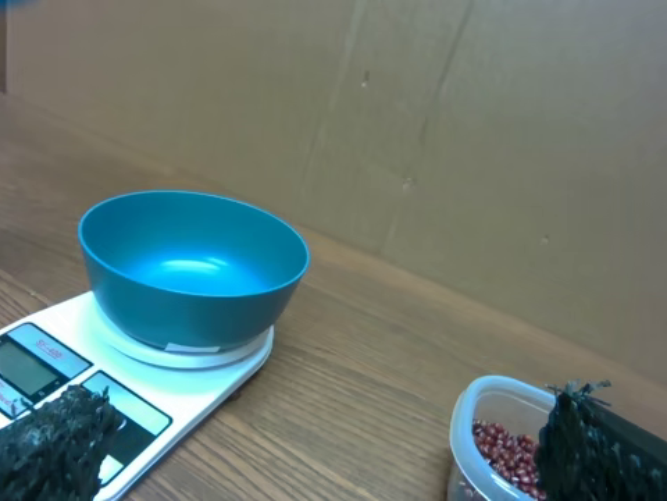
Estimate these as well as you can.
[INFO] lateral correction for the white scale at pixel <63, 348> (cm; positive means right): -18.8
[INFO] the bright-blue bowl at pixel <195, 259> from gripper fingertips (cm): 34.2
